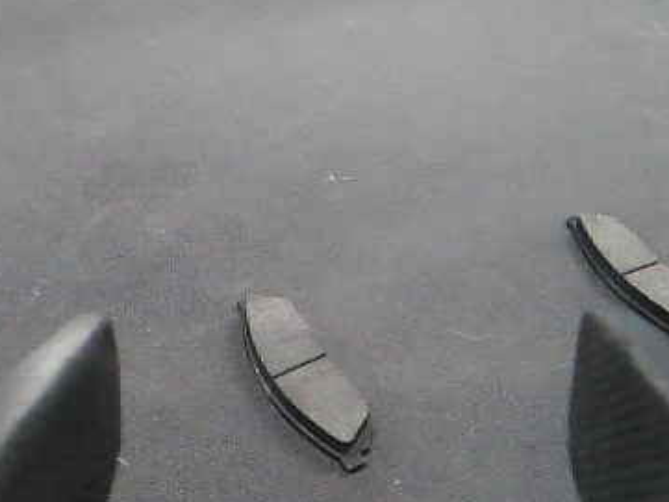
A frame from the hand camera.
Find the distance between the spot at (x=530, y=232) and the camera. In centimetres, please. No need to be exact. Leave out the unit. 58
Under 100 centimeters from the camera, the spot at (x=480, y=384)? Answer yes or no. yes
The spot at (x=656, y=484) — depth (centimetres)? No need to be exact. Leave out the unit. 10
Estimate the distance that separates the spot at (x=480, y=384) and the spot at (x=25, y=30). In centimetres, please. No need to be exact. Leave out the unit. 46
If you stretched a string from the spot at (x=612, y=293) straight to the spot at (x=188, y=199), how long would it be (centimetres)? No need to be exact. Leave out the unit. 26
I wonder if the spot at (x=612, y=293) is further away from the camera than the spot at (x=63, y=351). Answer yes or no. yes
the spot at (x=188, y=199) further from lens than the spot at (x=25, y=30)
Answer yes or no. no
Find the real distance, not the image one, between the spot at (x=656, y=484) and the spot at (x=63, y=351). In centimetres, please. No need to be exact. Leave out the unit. 7
